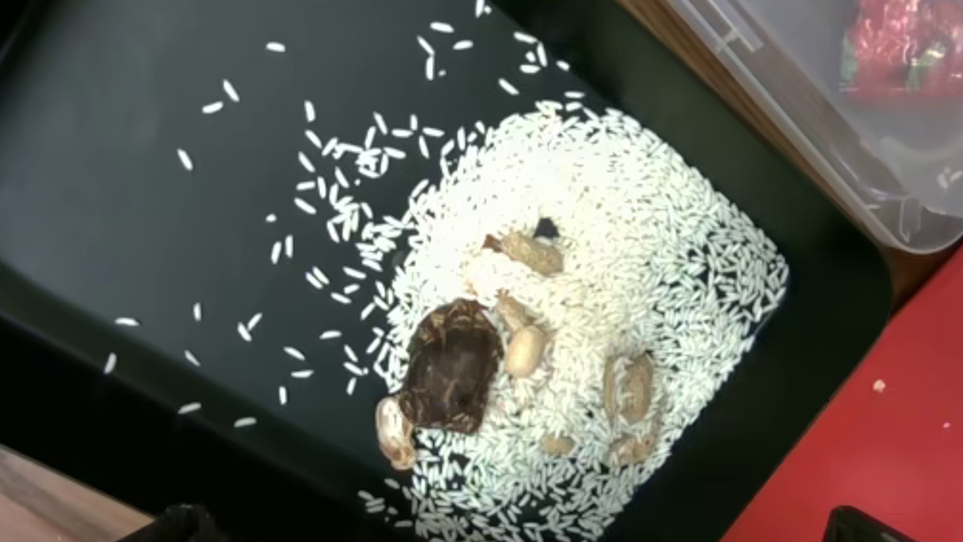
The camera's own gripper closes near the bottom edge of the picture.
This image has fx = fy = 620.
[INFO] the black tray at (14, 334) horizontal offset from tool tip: left 0.153 m
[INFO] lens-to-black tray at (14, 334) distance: 0.185 m
